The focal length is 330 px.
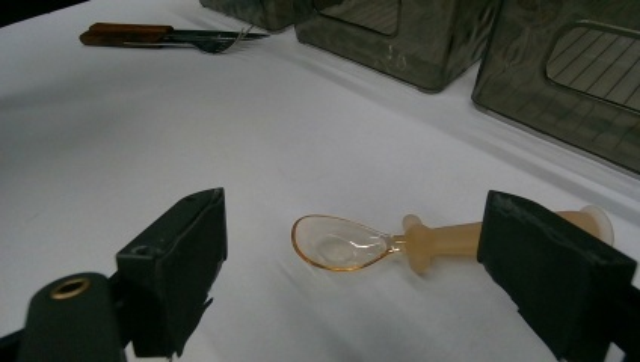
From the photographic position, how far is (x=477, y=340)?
12.1 cm

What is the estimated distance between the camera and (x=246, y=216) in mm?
172

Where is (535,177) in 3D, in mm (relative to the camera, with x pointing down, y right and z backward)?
(-2, 111, -169)

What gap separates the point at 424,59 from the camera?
213 millimetres

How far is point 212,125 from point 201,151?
2.6 centimetres

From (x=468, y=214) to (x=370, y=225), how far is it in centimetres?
4.7

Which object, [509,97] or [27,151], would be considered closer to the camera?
[509,97]

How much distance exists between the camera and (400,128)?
20.4cm

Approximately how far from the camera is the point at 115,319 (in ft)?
0.169

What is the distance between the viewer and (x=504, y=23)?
16.9 cm

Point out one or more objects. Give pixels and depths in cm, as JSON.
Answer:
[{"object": "translucent spoon", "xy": [343, 243], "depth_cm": 15.4}]

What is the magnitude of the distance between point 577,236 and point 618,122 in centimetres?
13.1

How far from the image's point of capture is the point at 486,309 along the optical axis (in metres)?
0.128

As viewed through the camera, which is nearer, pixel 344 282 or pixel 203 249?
pixel 203 249

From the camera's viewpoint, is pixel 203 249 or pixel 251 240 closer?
pixel 203 249

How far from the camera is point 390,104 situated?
0.726ft

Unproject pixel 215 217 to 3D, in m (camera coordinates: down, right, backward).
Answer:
(0.009, -0.027, -0.083)

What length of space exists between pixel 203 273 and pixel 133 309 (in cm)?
1.8
